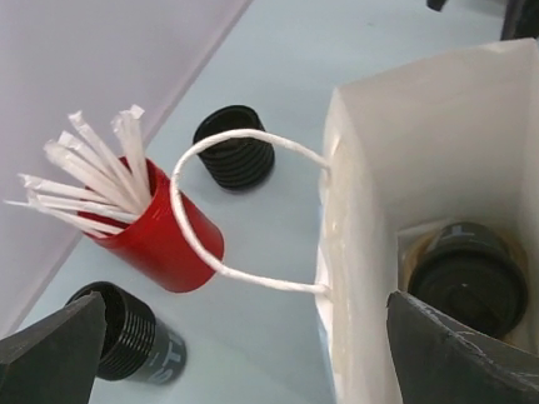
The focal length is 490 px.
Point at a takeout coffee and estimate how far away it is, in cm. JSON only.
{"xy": [467, 280], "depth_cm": 37.3}
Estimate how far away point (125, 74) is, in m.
0.727
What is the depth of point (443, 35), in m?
0.632
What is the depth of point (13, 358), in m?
0.094
